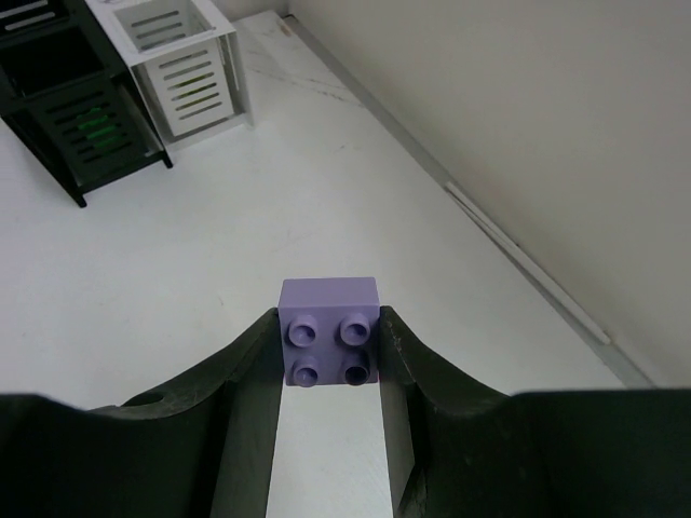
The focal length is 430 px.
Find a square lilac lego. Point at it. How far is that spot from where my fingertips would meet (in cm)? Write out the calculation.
Where the fingertips would meet: pixel (332, 317), depth ~ 14.9 cm
Square lilac lego: pixel (327, 315), depth ~ 13.2 cm
Ahead = object depth - fingertip depth = 13.2 - 14.9 = -1.7 cm
Right of the fingertips ~ -0.1 cm
Down from the fingertips ~ -0.3 cm
Distance = sqrt(ahead**2 + right**2 + down**2) = sqrt((-1.7)**2 + (-0.1)**2 + (-0.3)**2) = 1.7 cm
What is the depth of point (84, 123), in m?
0.400
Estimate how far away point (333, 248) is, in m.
0.445
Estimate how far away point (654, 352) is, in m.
0.390
